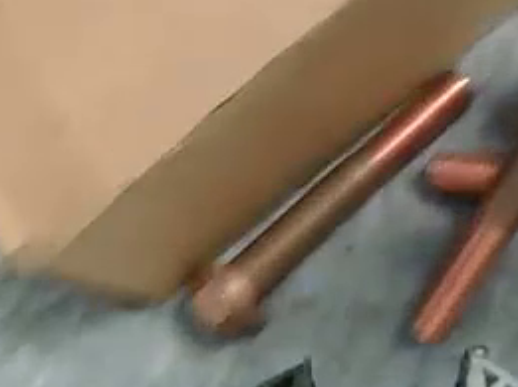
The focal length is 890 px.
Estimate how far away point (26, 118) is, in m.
0.203
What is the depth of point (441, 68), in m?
0.196
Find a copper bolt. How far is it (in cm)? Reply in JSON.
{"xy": [229, 296], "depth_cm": 18.7}
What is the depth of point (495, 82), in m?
0.196
